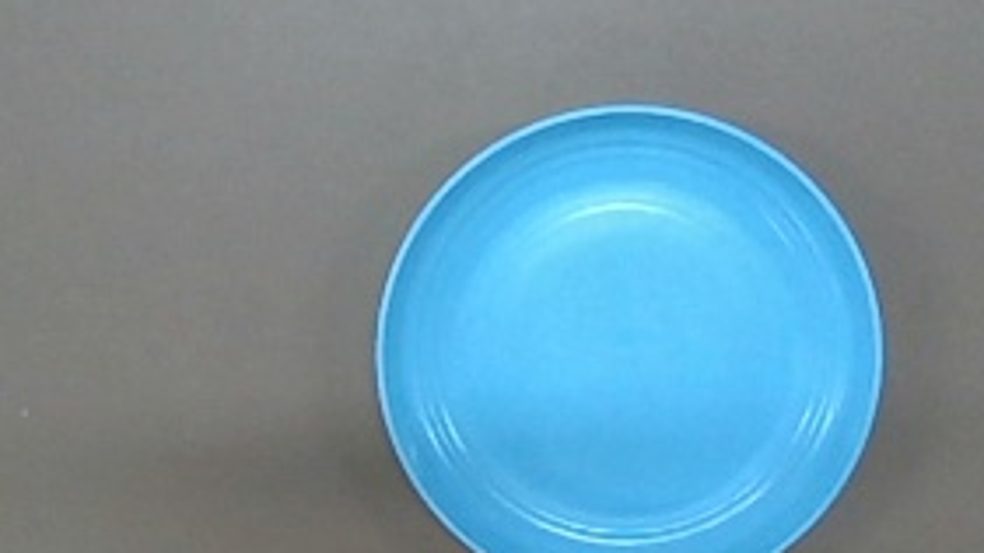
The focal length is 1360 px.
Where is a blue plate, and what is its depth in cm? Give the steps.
Position in the image: (628, 334)
Endpoints: (379, 353), (880, 353)
Size in pixels = 880 - 379 = 501 px
Real size ~ 19.6 cm
Distance = focal length * real size / size in pixels = 1360 * 19.6 / 501 = 53.2 cm
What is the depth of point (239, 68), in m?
0.549
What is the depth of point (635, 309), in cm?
54.8
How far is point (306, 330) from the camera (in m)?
0.558
